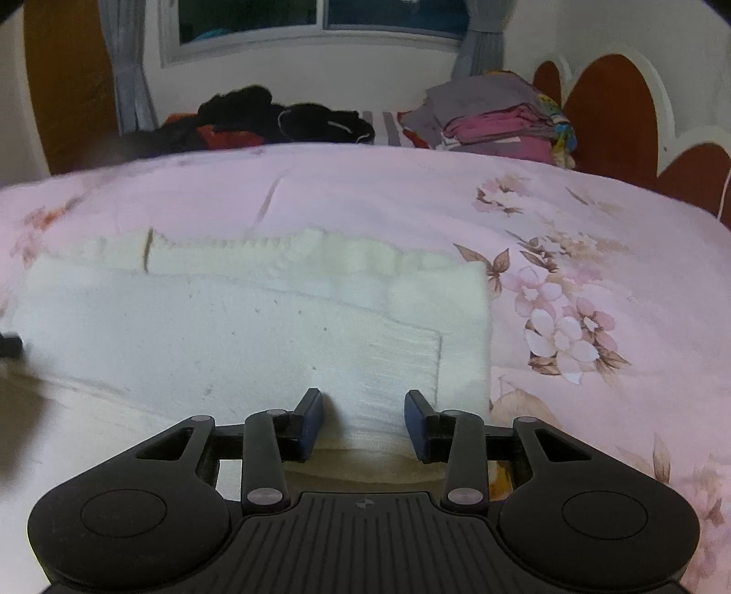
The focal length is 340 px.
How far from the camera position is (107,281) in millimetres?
216

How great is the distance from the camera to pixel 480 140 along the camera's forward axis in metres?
1.010

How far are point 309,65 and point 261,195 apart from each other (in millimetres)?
1566

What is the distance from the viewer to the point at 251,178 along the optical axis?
32.9cm

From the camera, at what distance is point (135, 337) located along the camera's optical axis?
0.180m

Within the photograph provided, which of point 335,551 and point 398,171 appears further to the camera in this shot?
point 398,171

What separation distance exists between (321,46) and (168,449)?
6.051 ft

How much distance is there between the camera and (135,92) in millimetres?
1185

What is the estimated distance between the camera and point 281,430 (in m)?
0.093

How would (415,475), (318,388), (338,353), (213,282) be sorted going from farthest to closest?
(213,282), (338,353), (318,388), (415,475)

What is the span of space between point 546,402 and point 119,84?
209.5 centimetres

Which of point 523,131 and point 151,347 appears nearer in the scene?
point 151,347

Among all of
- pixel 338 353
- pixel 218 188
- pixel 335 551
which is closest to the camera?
pixel 335 551

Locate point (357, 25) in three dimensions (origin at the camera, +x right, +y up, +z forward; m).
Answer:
(-0.019, 1.433, 1.230)

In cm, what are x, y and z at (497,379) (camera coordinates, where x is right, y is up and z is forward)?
(8.0, -4.1, 18.4)

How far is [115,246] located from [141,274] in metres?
0.072

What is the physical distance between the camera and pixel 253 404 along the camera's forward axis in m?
0.140

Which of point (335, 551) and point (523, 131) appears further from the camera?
point (523, 131)

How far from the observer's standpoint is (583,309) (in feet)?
0.724

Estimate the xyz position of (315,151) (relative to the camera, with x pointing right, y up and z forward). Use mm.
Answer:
(-58, 199, 382)

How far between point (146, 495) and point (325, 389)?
0.324 ft

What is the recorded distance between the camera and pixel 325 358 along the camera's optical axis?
0.171 m

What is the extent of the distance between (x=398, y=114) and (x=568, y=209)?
1.440 meters
